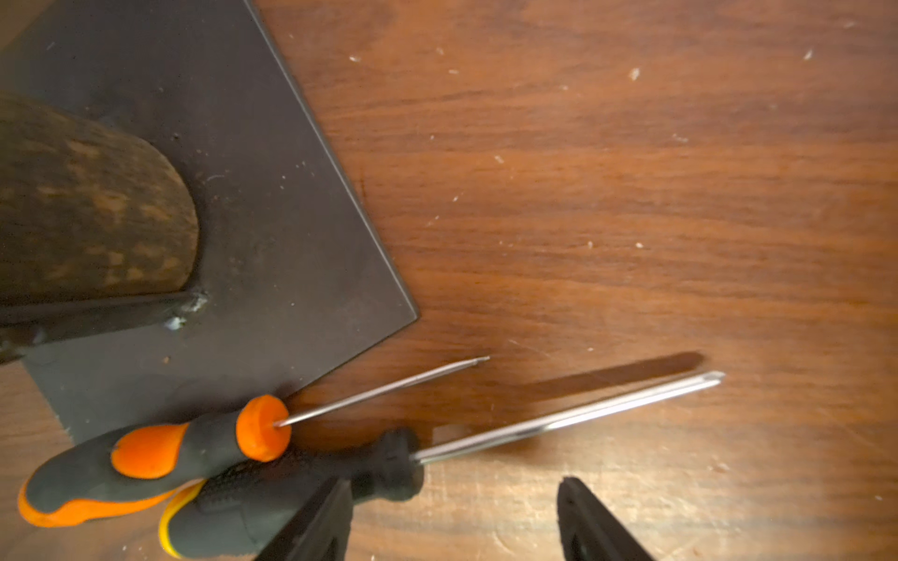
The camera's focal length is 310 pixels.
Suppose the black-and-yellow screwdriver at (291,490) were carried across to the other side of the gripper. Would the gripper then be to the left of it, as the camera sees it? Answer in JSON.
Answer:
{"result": "yes"}
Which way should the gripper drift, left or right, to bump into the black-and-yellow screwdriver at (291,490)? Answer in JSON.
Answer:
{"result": "left"}
